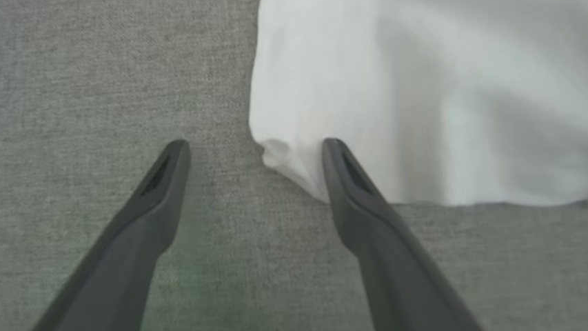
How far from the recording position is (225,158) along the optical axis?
106 millimetres

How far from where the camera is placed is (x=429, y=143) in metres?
0.11

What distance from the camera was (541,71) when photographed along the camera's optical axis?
11.4 centimetres

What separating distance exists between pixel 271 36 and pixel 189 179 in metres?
0.05

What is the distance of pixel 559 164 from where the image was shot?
11.3 cm

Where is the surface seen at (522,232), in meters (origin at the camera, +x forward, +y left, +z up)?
(0.110, -0.067, -0.019)

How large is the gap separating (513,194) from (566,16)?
0.198ft

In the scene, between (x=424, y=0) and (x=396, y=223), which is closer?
(x=396, y=223)

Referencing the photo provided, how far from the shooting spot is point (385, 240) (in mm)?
77

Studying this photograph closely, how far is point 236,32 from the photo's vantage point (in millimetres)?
109

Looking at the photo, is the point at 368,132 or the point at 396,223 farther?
the point at 368,132

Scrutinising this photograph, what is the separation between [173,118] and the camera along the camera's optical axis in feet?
0.35

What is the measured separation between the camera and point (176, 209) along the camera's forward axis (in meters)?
0.09

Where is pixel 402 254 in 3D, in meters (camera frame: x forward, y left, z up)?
(0.074, -0.022, -0.018)

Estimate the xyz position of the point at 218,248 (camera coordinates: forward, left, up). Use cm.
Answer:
(10.4, 2.3, -2.5)

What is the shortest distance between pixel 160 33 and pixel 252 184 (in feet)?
0.20

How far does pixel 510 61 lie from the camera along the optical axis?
113 mm

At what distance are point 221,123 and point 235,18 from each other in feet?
0.12

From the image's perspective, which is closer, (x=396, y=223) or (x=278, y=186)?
(x=396, y=223)

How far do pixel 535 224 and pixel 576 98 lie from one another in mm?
42

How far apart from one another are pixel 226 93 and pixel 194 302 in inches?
2.59
